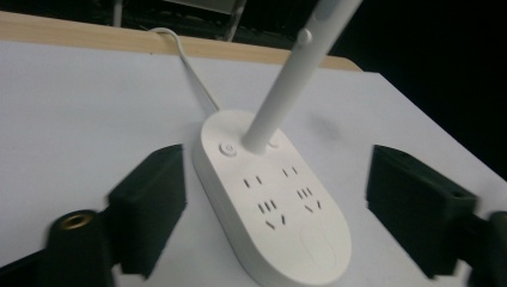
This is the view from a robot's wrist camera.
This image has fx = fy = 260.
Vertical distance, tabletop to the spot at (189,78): 0.0 centimeters
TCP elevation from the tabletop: 11.6 centimeters
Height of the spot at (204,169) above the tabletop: 1.7 centimeters
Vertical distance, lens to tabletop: 18.9 centimeters
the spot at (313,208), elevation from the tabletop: 3.1 centimeters
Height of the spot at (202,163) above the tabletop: 1.8 centimeters
